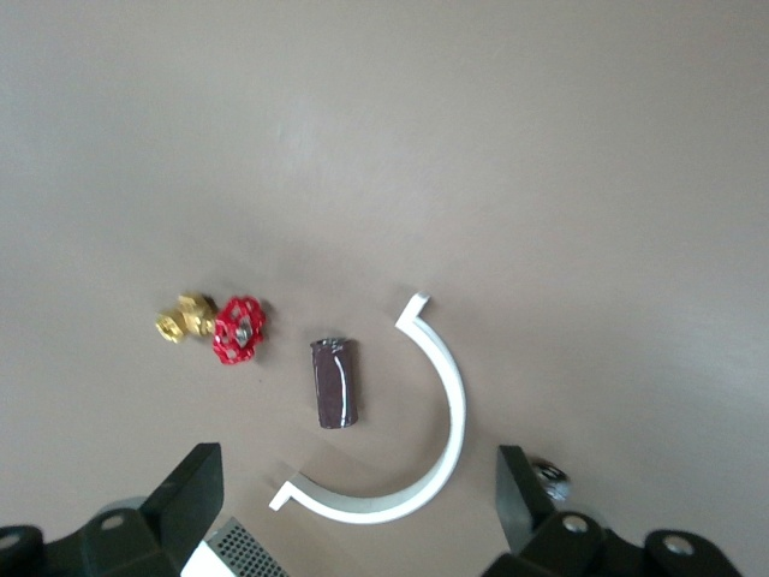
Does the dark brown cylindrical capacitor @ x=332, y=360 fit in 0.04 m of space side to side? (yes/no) yes
